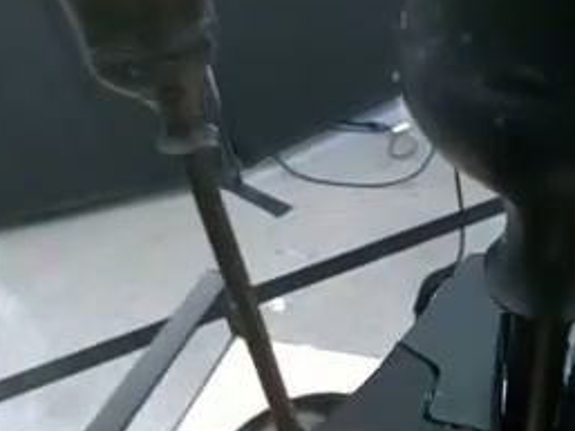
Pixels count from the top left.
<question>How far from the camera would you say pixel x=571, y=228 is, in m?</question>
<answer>0.06 m</answer>
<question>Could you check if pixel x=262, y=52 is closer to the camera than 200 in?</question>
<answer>yes</answer>
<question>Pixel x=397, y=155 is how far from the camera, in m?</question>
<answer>2.21 m</answer>
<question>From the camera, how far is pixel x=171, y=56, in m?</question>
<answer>0.13 m</answer>
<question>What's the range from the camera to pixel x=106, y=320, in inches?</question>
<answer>75 in</answer>
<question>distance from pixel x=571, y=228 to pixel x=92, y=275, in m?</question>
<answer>2.08 m</answer>
